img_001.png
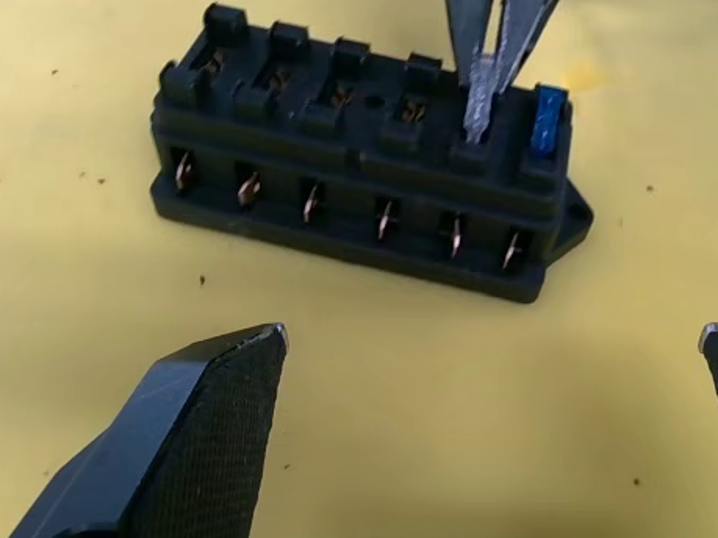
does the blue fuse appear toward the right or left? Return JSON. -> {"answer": "right"}
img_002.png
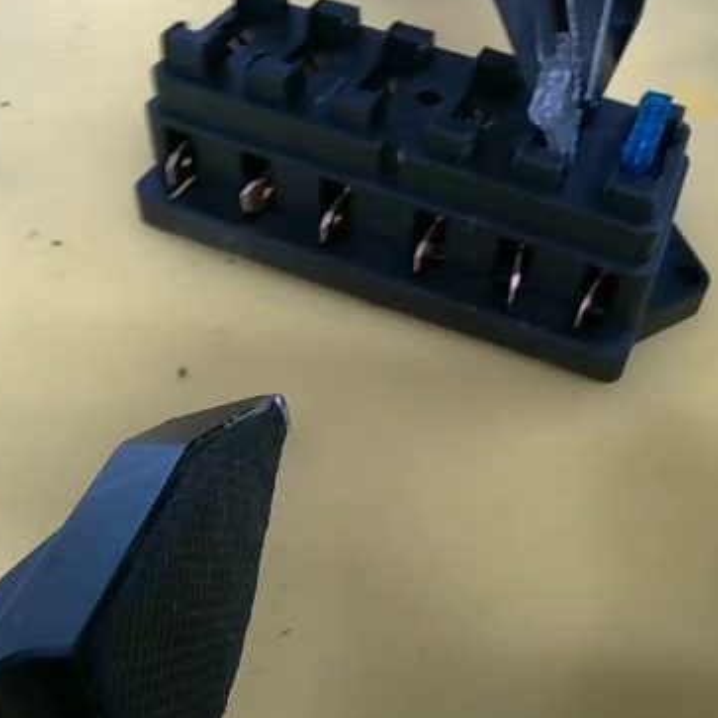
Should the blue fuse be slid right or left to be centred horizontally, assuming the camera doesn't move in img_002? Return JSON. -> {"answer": "left"}
